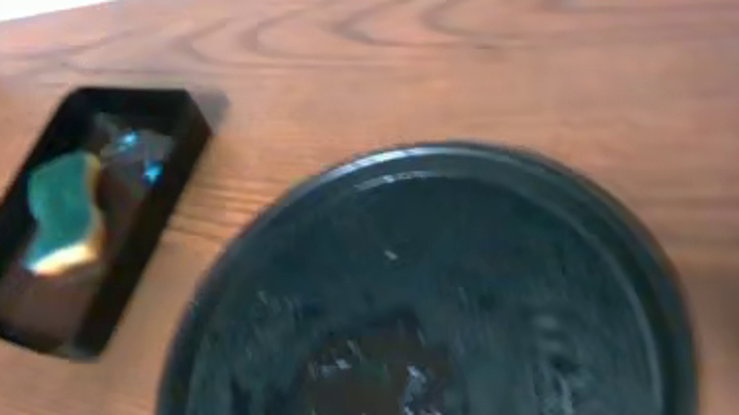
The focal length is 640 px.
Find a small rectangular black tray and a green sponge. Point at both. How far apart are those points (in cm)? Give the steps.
Small rectangular black tray: at (54, 315), depth: about 57.4 cm
Green sponge: at (65, 244), depth: about 57.2 cm
Offset across the image: about 6.5 cm
Depth offset = 57.4 - 57.2 = 0.2 cm
Total distance = sqrt(offset across the image^2 + depth offset^2) = sqrt(6.5^2 + 0.2^2) = 6.5 cm
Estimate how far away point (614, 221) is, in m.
0.409
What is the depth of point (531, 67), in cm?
50.9
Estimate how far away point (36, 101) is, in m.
0.752
